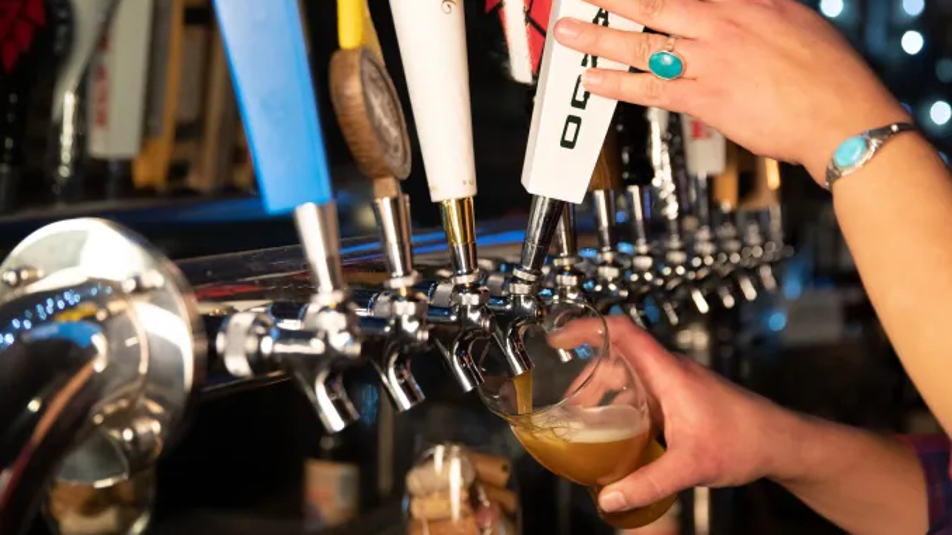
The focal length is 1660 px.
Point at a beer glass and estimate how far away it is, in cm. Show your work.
Location: (577, 406)
Edges: (530, 327), (648, 521)
Span in the image = √((648 − 530)² + (521 − 327)²) = 227 px
Real span ≈ 14.0 cm
Depth = focal length × real span / span in the image = 1660 × 14.0 / 227 = 102.4 cm
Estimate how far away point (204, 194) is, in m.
1.165
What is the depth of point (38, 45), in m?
1.057
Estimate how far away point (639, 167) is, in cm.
112.3
